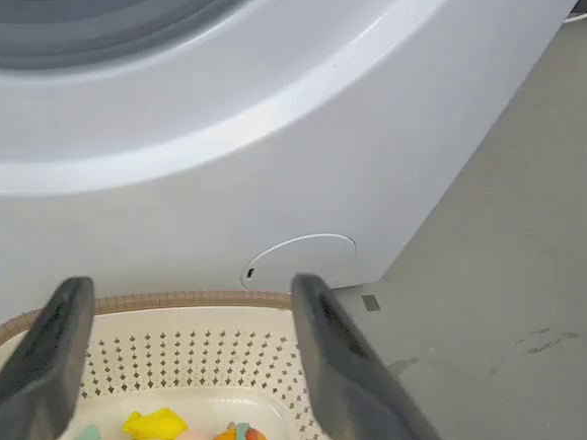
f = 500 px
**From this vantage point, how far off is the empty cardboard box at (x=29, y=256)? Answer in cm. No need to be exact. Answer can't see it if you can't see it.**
can't see it

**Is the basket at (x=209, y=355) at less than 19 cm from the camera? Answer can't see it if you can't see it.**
no

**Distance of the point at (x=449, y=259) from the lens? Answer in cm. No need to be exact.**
About 66 cm.

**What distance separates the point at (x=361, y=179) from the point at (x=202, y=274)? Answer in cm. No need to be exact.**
Roughly 16 cm in a straight line.

